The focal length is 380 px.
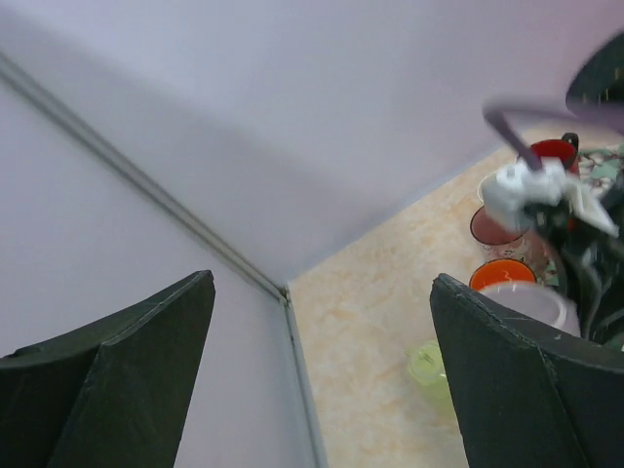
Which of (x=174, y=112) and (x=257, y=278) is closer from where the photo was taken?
(x=174, y=112)

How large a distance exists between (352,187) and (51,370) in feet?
2.54

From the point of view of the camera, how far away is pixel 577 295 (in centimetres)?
30.0

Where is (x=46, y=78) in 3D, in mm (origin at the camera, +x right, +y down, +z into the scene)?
(-421, -243, 585)

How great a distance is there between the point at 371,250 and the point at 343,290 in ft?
0.36

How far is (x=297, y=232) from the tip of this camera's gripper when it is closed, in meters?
0.71

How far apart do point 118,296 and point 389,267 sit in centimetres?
49.8

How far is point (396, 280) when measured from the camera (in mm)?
755

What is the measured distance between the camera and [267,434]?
0.63 meters

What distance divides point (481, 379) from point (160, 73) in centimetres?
66.3

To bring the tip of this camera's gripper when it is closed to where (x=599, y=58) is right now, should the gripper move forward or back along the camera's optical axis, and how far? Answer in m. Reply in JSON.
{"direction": "forward", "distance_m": 0.102}

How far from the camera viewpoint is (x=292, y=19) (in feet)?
1.97

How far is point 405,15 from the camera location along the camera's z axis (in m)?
0.63

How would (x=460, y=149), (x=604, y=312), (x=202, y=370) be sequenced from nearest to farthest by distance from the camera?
(x=604, y=312) → (x=202, y=370) → (x=460, y=149)

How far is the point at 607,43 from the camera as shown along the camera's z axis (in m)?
0.25

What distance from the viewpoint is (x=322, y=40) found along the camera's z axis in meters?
0.63

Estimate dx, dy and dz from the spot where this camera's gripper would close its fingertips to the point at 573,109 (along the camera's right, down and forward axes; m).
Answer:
(0.172, -0.103, 0.104)

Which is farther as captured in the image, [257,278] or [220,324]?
[257,278]

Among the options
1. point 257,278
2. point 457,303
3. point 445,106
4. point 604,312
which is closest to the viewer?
point 457,303

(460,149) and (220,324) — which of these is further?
(460,149)

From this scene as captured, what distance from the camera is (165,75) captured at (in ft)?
2.02

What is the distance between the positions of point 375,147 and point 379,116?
0.213 ft

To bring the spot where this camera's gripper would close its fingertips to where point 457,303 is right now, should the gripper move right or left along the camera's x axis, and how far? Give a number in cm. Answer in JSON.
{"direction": "right", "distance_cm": 4.3}

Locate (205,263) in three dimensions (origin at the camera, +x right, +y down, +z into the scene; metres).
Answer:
(-0.224, 0.058, 0.763)

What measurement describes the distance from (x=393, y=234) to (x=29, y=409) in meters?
0.80

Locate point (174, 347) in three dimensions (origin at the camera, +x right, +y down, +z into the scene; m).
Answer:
(-0.042, 0.033, 0.112)

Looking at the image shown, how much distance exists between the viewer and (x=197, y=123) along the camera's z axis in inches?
26.40
